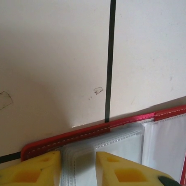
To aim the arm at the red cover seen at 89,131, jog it 0.007 m to the right and 0.009 m up.
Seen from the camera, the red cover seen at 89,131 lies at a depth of 0.101 m.
